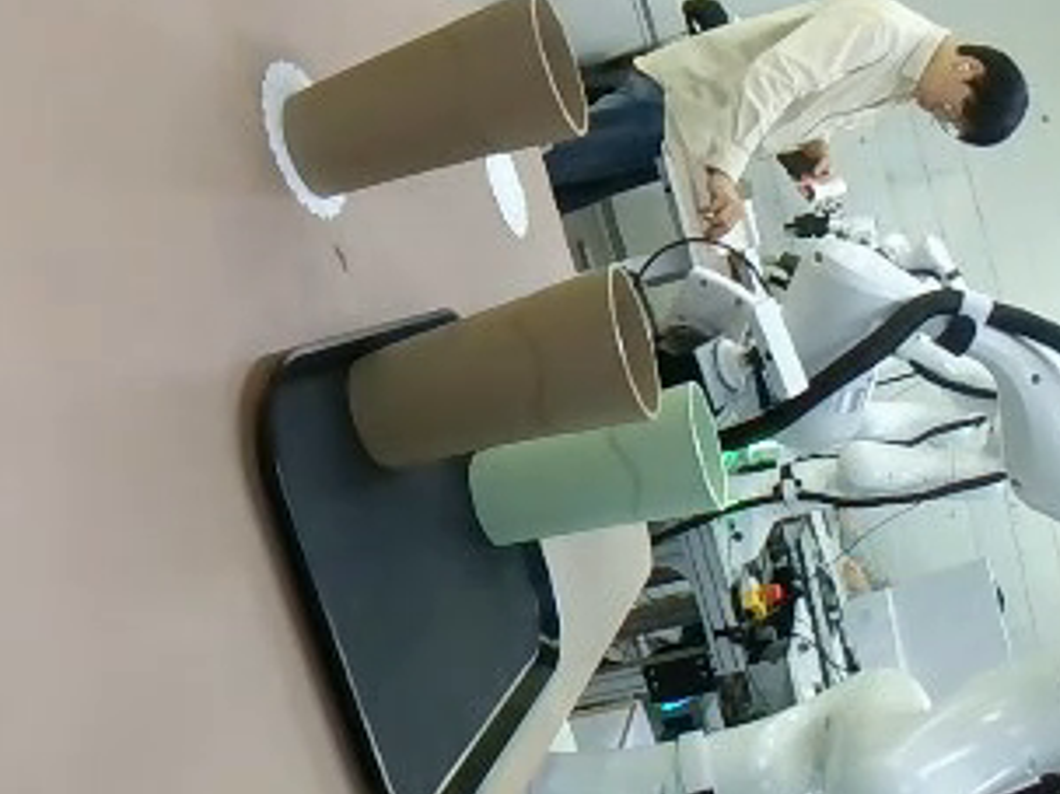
the cup at (477,89) ↔ the white coaster at (285,75) distance: 13 cm
the cup at (477,89) tip-to-tip length: 16 cm
camera-to-white coaster at (285,75) distance: 68 cm
